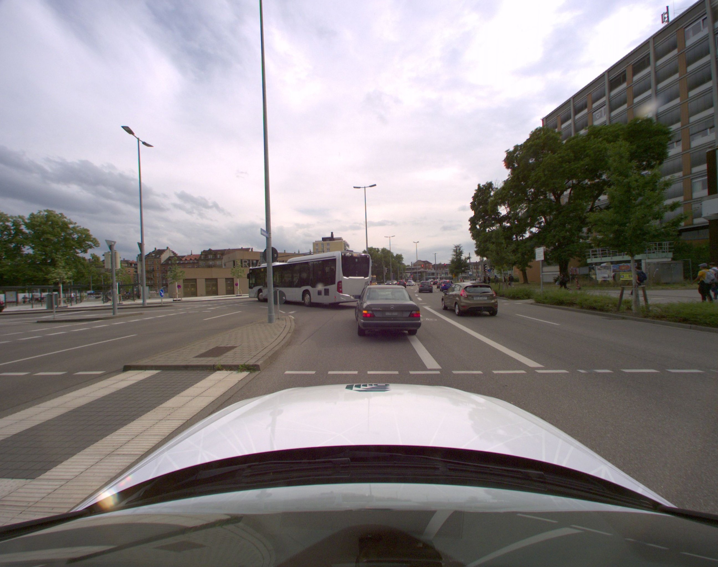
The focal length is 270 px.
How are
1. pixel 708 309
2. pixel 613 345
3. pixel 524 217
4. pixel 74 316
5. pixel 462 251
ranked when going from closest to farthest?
pixel 613 345, pixel 708 309, pixel 74 316, pixel 524 217, pixel 462 251

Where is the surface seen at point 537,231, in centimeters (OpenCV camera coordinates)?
(2531, -729, 3924)

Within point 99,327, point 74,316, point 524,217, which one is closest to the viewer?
point 99,327

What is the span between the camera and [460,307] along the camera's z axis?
11091 mm

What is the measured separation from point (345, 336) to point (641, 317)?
10.3 metres

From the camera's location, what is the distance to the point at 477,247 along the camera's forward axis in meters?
38.5

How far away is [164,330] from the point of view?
30.1 ft

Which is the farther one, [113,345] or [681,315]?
[681,315]

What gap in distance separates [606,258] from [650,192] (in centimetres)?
1865

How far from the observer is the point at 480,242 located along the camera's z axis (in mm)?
38310

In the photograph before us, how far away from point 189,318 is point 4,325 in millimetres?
9323

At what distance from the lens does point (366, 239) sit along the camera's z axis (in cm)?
3034

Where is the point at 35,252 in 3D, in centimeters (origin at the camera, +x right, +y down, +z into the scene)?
(-7042, -624, 5765)

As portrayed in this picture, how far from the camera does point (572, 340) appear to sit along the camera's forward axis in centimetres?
654

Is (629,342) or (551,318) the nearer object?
(629,342)

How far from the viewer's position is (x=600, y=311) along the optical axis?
11206 mm

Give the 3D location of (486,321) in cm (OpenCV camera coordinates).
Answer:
(447, 142, 980)

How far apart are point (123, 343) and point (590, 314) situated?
1623 cm

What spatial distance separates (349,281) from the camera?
48.0 ft

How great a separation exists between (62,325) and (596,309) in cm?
2268

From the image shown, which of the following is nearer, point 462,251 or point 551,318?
point 551,318

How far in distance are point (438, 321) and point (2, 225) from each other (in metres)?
94.9

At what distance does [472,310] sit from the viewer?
1060 centimetres
